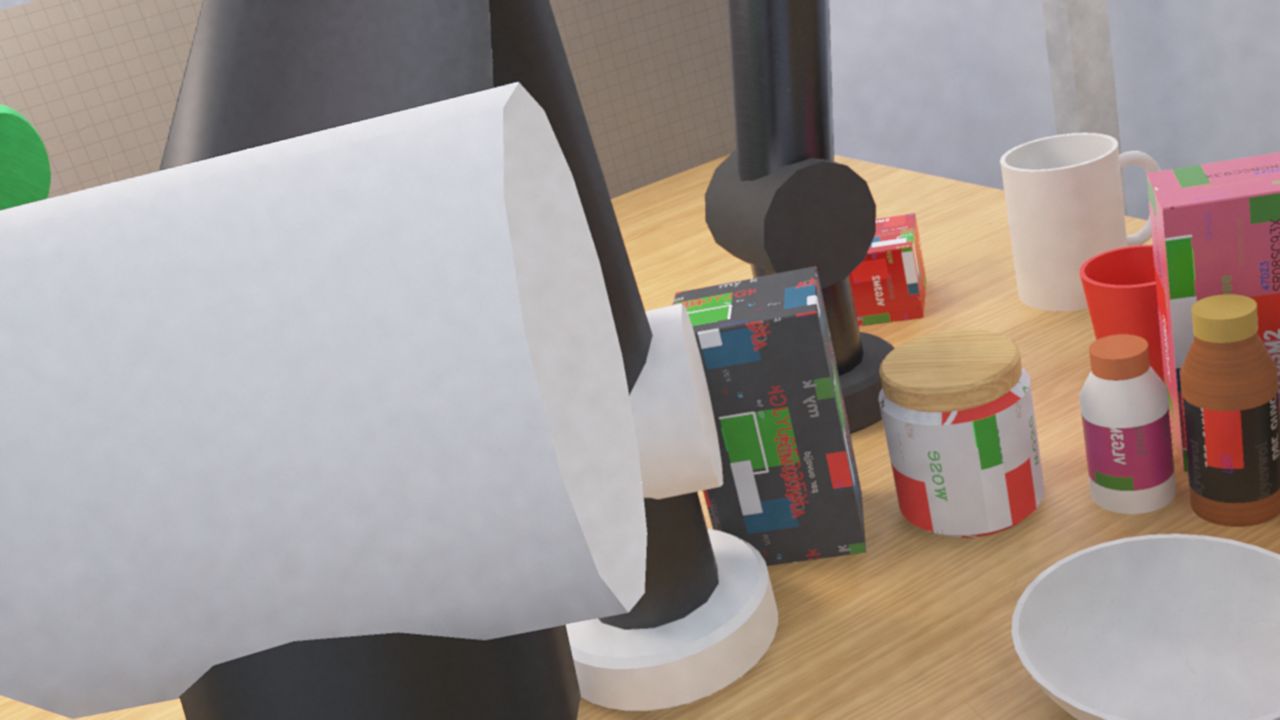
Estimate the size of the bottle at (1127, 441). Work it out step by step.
Actual size ≈ 10.0 cm
Edge pixels: (1117, 335), (1134, 513)
Size in the image = √((1134 - 1117)² + (513 - 335)²) = 179 px
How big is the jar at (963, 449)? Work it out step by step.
Actual size ≈ 11.9 cm
Edge pixels: (944, 331), (978, 536)
Size in the image = √((978 - 944)² + (536 - 331)²) = 208 px
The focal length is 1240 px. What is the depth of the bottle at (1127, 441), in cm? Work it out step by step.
Distance from the camera = focal length · actual size / size in the image = 1240 · 10.0 / 179 = 69.3 cm
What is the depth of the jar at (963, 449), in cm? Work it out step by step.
Distance from the camera = focal length · actual size / size in the image = 1240 · 11.9 / 208 = 70.9 cm
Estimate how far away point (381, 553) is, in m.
0.187
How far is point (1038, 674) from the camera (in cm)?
53.7
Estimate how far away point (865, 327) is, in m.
1.003
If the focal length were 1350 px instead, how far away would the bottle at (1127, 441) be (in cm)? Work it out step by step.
Distance from the camera = focal length · actual size / size in the image = 1350 · 10.0 / 179 = 75.4 cm
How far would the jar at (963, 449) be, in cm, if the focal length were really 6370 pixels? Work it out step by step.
Distance from the camera = focal length · actual size / size in the image = 6370 · 11.9 / 208 = 364.4 cm
